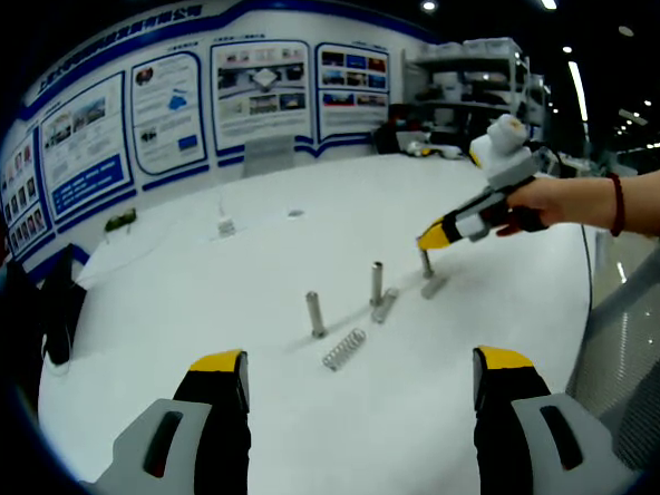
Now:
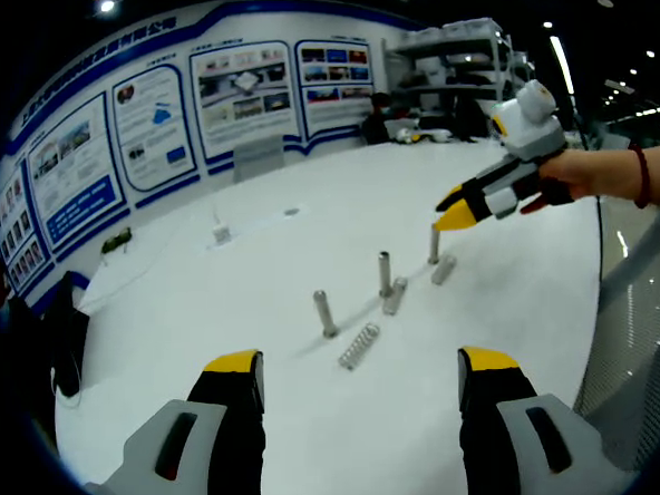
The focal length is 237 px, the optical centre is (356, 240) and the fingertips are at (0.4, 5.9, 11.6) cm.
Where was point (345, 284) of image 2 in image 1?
[338, 287]
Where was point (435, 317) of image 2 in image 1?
[422, 328]
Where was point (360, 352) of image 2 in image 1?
[345, 355]
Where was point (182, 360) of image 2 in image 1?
[173, 344]
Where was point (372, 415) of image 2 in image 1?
[352, 415]
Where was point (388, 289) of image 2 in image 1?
[379, 298]
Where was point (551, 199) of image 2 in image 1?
[525, 225]
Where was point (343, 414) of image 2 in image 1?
[324, 411]
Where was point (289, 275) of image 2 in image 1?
[285, 274]
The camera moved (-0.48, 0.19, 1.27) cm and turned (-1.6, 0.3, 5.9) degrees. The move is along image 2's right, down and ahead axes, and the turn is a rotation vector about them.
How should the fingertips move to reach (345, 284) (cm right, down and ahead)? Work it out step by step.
Match in image 1: (338, 287)
Lens distortion: small
With the camera's turn undone = (338, 287) rotated by (1.6, -0.3, -5.9) degrees = (341, 282)
Parallax in x = 341 - 345 = -4 px, too small to triangulate
Depth by eye ≈ 30.3 cm
Right of the camera = (x - centre x) · depth / focal length = (345 - 356) · 30.3 / 237 = -1.4 cm
Down from the camera = (y - centre y) · depth / focal length = (284 - 240) · 30.3 / 237 = 5.6 cm
Offset = (right, down, depth) - fingertips = (-1.4, 5.6, 30.3) - (0.4, 5.9, 11.6) = (-1.8, -0.3, 18.7) cm
Between the fingers? no
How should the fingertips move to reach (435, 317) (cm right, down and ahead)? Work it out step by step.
Match in image 1: (422, 328)
Lens distortion: small
With the camera's turn undone = (422, 328) rotated by (1.6, -0.3, -5.9) degrees = (428, 313)
Parallax in x = 428 - 435 = -7 px, too small to triangulate
Depth by eye ≈ 23.8 cm
Right of the camera ≈ 8.6 cm
Down from the camera ≈ 8.3 cm
Offset = (right, down, depth) - fingertips = (8.6, 8.3, 23.8) - (0.4, 5.9, 11.6) = (8.2, 2.4, 12.2) cm
Between the fingers? no
